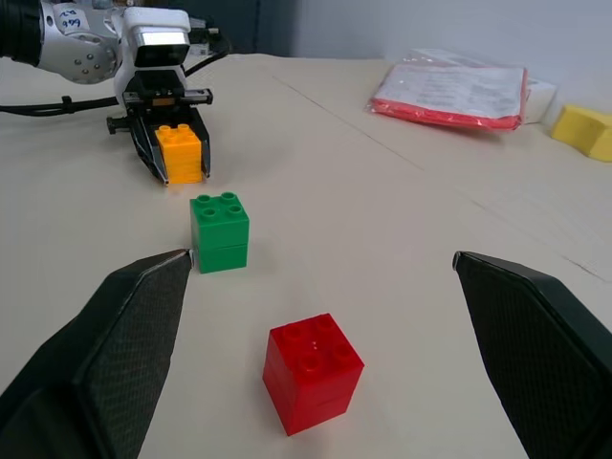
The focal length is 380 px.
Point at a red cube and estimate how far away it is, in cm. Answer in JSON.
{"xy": [314, 372], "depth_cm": 15.5}
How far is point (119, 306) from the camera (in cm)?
6.4
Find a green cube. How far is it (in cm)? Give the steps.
Position in the image: (220, 232)
Edge pixels: (217, 195), (223, 270)
Apparent size = √((223 − 217)² + (270 − 195)²) = 75 px
Actual size ≈ 4.9 cm
Distance = focal length × actual size / apparent size = 380 × 4.9 / 75 = 24.8 cm
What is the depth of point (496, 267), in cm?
8.3
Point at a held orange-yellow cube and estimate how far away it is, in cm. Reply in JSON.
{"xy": [181, 152], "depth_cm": 31.1}
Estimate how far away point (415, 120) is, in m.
0.555
